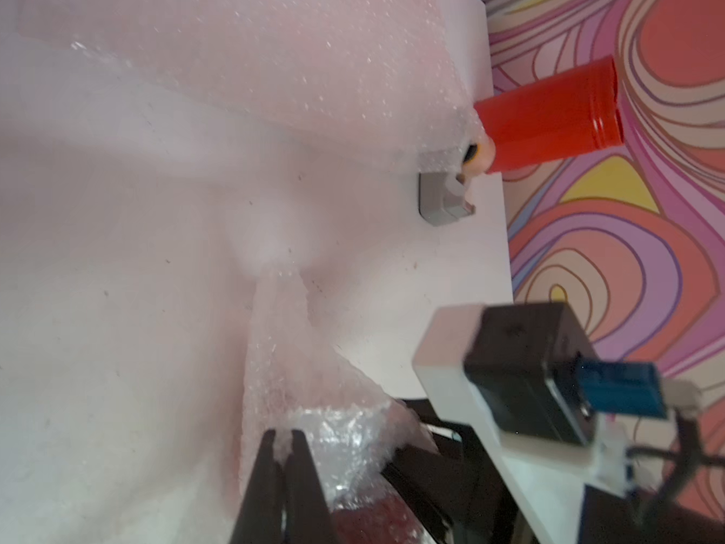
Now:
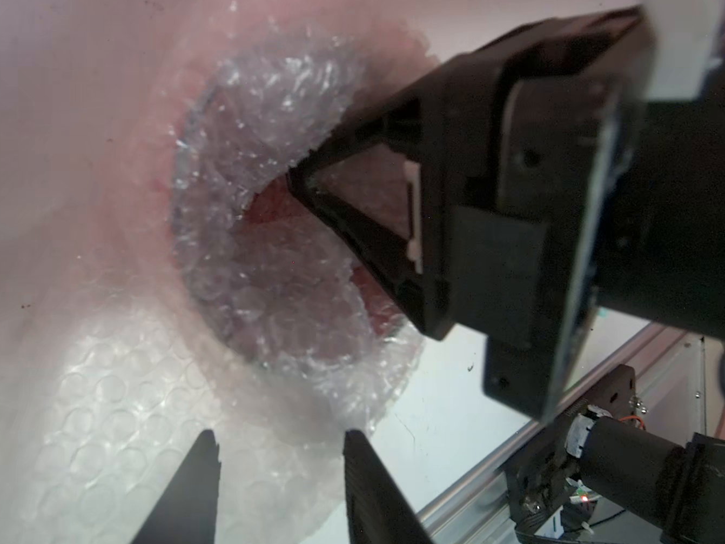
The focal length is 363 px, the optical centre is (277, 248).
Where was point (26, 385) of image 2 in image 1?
out of view
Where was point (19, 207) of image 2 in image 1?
[158, 464]
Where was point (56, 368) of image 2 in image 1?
out of view
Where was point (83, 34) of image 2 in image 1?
[213, 334]
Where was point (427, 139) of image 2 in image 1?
[452, 482]
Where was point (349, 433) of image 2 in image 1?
moved
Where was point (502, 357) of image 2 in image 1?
moved
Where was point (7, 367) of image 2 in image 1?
out of view
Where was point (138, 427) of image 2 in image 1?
out of view
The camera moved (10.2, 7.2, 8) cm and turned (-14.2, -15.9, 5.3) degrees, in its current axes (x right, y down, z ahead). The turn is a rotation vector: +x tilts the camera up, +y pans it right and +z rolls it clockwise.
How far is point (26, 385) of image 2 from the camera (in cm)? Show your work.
In image 1: out of view, so can't triangulate
Estimated depth ≈ 14.6 cm
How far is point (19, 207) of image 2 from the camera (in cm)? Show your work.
In image 1: (158, 464)
Lens distortion: small, but non-square pixels can throw off triangulation
Estimated depth ≈ 13.9 cm
